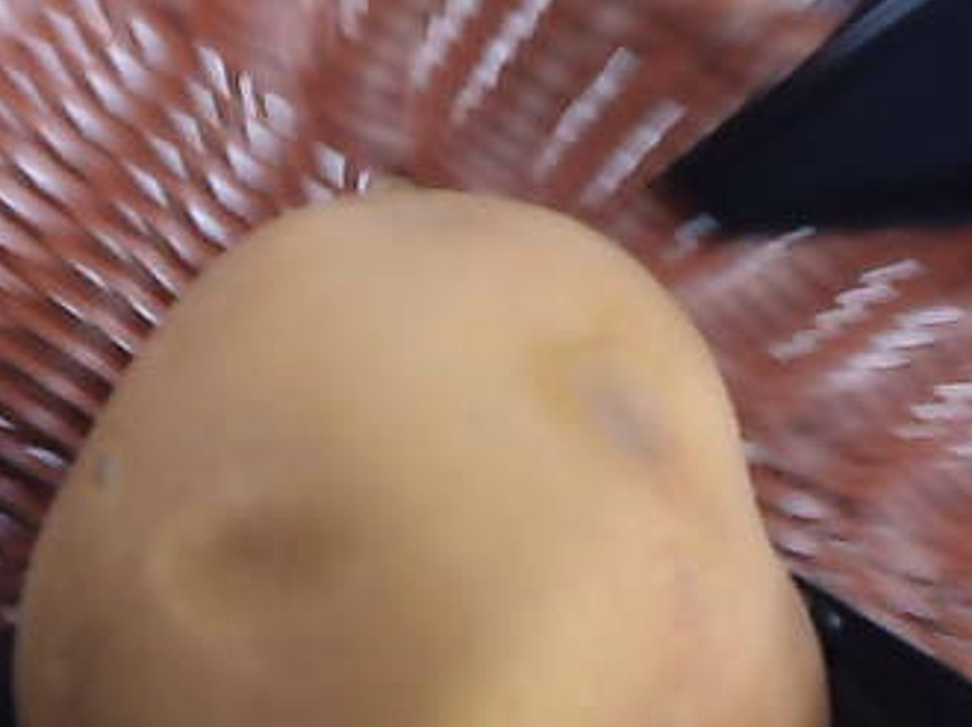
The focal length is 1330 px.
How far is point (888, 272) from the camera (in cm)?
18.6
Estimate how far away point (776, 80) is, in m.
0.171
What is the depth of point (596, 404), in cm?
9.1
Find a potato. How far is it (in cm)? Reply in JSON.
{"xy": [425, 699], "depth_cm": 8.0}
